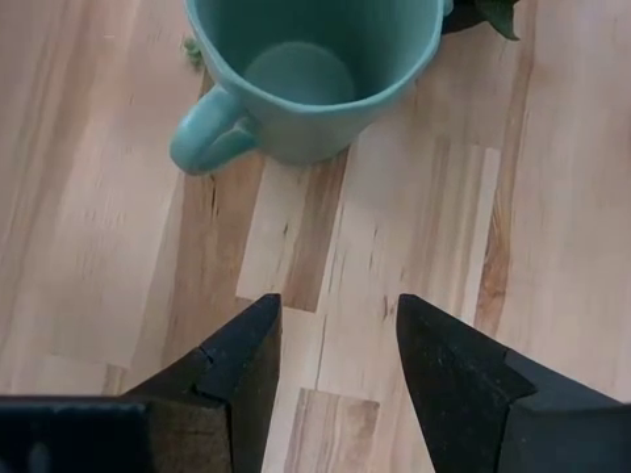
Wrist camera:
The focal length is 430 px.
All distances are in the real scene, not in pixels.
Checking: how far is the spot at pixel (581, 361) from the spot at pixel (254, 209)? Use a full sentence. The vector from the spot at pixel (581, 361) to the spot at pixel (254, 209) has a length of 20 centimeters.
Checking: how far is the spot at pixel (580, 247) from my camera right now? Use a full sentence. The camera's distance to the spot at pixel (580, 247) comes out to 25 centimeters.
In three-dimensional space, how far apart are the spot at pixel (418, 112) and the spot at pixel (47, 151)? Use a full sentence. The Euclidean distance from the spot at pixel (418, 112) to the spot at pixel (47, 151) measures 20 centimeters.
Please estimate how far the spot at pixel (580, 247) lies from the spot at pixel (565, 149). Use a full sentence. A string stretched from the spot at pixel (580, 247) to the spot at pixel (565, 149) would measure 6 centimeters.
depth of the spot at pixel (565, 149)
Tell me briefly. The spot at pixel (565, 149) sits 25 centimeters from the camera.
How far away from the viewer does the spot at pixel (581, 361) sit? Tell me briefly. The depth of the spot at pixel (581, 361) is 24 centimeters.
